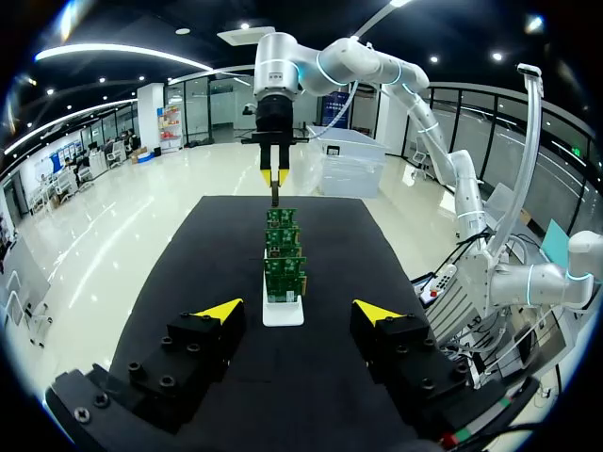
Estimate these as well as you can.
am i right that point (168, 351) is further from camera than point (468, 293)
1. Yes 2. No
2
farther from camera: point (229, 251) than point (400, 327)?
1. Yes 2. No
1
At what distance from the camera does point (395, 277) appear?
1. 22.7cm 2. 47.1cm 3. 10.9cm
2
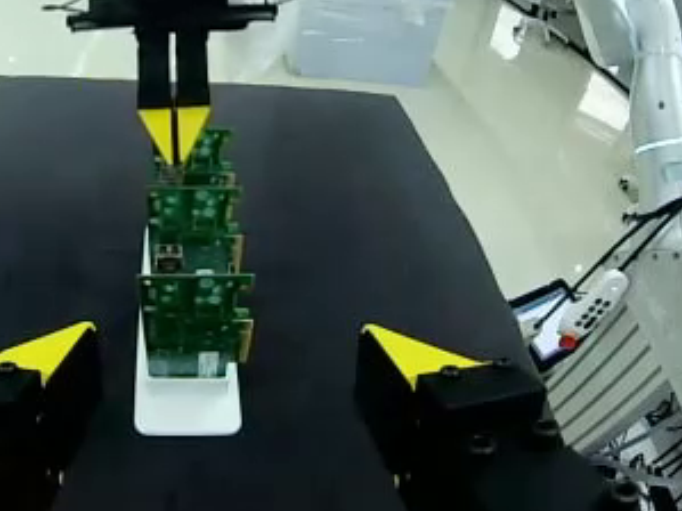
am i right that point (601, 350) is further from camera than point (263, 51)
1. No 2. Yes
1
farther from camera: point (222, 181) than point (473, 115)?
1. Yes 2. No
2
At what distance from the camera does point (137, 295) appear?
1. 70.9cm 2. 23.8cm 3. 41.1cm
3
